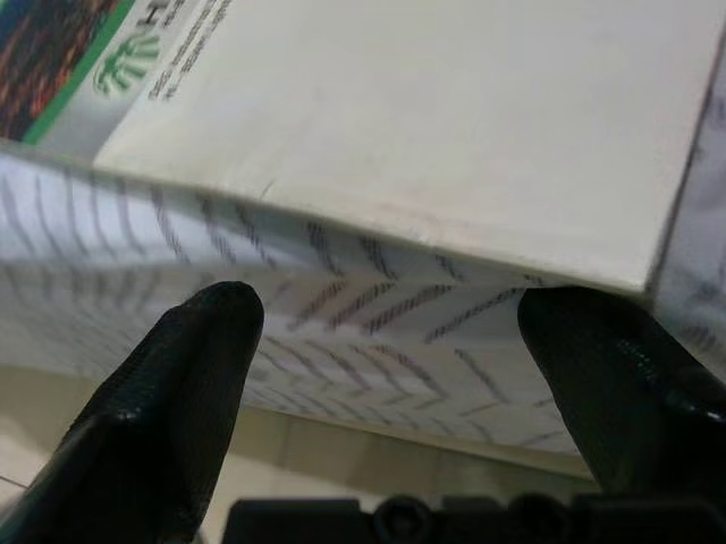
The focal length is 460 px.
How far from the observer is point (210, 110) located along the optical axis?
11.5 centimetres

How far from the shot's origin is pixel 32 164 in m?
0.146

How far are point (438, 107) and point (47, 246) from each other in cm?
14.2

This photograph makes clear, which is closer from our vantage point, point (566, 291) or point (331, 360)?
point (566, 291)

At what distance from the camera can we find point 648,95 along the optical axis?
0.274 ft

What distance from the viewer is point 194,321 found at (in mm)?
79

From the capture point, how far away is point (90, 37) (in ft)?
0.514

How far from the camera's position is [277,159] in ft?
0.335

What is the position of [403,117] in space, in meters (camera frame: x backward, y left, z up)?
(-0.098, -0.009, 0.033)

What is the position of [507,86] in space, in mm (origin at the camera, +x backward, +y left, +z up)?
(-93, -30, 37)

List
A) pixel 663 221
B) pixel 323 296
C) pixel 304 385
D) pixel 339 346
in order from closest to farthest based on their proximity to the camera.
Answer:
1. pixel 663 221
2. pixel 323 296
3. pixel 339 346
4. pixel 304 385

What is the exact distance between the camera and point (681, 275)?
3.23 inches

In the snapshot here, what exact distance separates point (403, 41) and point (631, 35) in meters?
0.046

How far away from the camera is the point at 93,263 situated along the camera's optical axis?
158 mm

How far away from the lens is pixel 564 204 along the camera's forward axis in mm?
81

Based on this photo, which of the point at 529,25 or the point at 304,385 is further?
the point at 304,385

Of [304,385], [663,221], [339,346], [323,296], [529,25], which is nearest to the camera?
[663,221]

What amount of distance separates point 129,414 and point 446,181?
0.220ft

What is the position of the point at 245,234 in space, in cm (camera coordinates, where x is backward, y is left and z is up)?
(-12.6, 3.2, 1.0)

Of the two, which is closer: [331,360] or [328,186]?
[328,186]

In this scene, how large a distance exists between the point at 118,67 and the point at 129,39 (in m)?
0.011

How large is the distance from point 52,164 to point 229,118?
0.231ft
